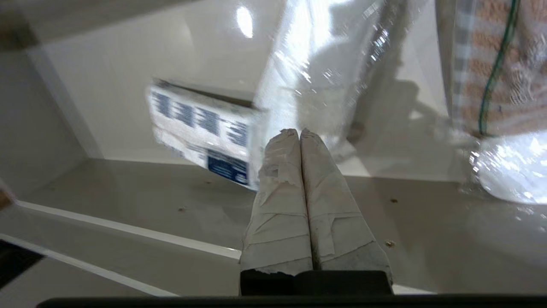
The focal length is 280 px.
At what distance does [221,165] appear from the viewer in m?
0.371

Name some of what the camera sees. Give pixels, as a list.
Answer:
- tissue packet (200, 128)

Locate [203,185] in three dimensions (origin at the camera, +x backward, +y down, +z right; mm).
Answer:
(-398, 44, -103)

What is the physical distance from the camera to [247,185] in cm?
35.6

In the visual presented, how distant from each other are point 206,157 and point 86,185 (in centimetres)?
26.3

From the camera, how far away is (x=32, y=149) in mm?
535

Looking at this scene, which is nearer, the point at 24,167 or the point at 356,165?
the point at 356,165

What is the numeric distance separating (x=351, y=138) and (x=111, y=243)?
12.24 inches

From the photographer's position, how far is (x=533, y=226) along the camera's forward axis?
0.758 ft

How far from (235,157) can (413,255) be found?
22.2 centimetres

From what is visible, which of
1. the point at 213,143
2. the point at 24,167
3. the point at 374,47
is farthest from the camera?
the point at 24,167

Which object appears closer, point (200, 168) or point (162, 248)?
point (162, 248)

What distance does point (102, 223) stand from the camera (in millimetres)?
363

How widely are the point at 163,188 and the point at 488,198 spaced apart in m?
0.405

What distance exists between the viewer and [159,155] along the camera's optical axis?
49.8 centimetres

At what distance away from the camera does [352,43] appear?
0.848 ft

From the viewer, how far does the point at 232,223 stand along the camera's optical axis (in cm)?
30.6

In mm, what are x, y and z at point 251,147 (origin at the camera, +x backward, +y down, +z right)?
(-330, -9, -28)
